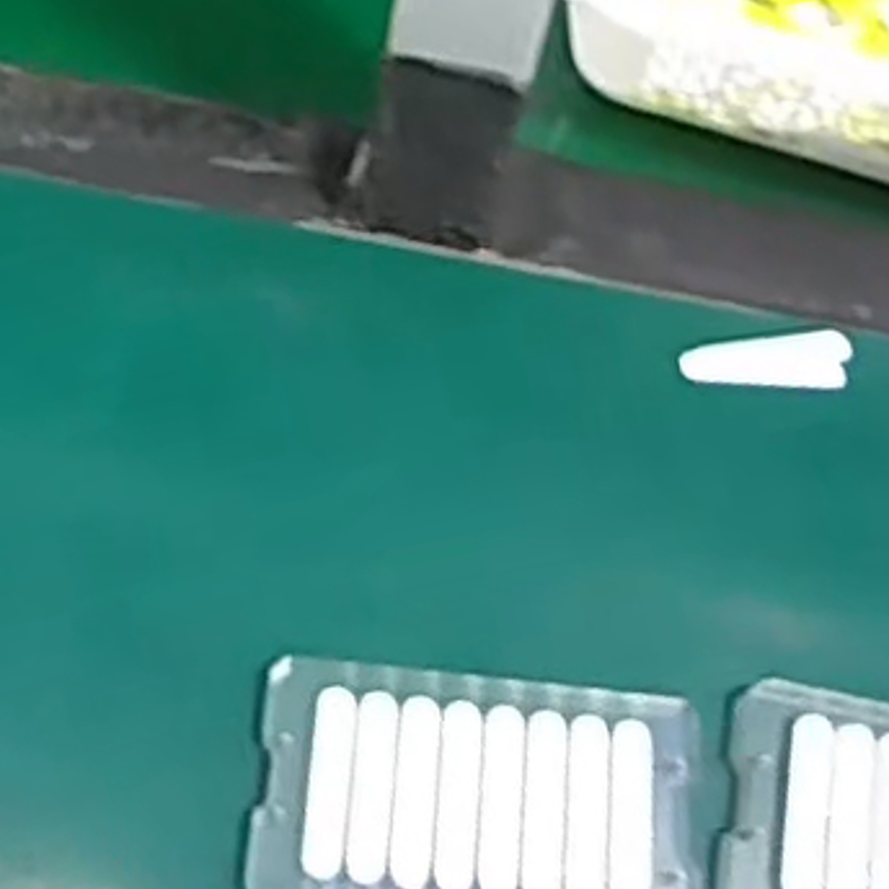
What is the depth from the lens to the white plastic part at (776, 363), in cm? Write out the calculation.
Opposite edges: (677, 360), (852, 360)
Physical size across the line of sight ≈ 5.6 cm
Size in the image = 852 - 677 = 175 px
Focal length ≈ 1630 px
Distance = focal length · physical size / size in the image = 1630 · 5.6 / 175 = 52.2 cm
